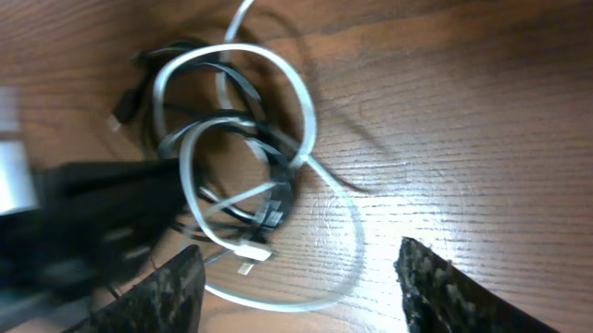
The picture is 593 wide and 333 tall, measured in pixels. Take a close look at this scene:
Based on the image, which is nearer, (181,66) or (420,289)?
(420,289)

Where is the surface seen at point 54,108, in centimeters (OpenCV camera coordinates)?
(-24.2, -5.7, 30.0)

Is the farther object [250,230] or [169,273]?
[250,230]

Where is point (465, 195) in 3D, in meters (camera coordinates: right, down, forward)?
(0.091, 0.016, 0.158)

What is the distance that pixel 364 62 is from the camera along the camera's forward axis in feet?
0.523

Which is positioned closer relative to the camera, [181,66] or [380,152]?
[380,152]

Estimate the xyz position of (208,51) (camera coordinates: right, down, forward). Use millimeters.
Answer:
(-56, -75, 197)

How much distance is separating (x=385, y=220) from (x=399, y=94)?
0.246ft

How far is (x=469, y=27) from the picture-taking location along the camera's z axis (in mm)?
135

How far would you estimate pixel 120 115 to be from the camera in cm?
25.8

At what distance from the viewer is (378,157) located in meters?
0.172

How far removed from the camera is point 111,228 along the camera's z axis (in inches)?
5.88

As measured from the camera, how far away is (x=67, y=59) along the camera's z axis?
26.7cm

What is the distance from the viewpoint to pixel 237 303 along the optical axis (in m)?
0.269

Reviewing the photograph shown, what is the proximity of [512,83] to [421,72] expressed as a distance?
4.0cm

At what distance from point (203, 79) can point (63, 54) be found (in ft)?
0.527

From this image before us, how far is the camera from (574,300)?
0.494 feet

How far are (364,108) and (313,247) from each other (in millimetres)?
103

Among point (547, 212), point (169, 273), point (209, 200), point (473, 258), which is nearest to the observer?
point (169, 273)

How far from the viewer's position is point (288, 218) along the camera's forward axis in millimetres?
214

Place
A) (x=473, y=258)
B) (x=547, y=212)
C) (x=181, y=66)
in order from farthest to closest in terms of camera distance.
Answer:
(x=181, y=66) > (x=473, y=258) > (x=547, y=212)

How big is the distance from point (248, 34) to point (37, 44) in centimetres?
23.6
